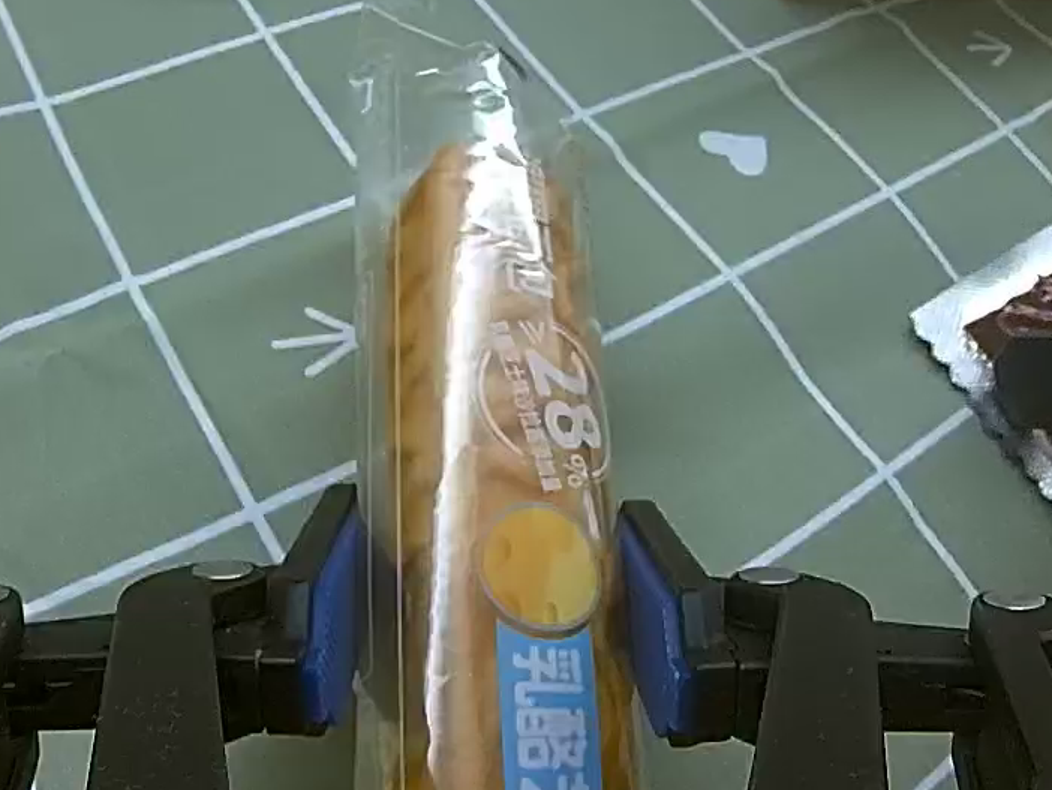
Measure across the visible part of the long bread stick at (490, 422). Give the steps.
Real size ≈ 3.2 cm
Edge pixels: (360, 422), (607, 422)
Size in the image = 607 - 360 = 247 px
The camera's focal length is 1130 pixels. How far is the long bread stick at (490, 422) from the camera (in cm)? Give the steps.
Depth = focal length × real size / size in the image = 1130 × 3.2 / 247 = 14.6 cm
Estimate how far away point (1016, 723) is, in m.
0.071
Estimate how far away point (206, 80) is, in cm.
22.6
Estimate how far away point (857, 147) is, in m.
0.246
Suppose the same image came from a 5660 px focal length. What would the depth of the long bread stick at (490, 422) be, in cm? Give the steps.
Depth = focal length × real size / size in the image = 5660 × 3.2 / 247 = 73.3 cm
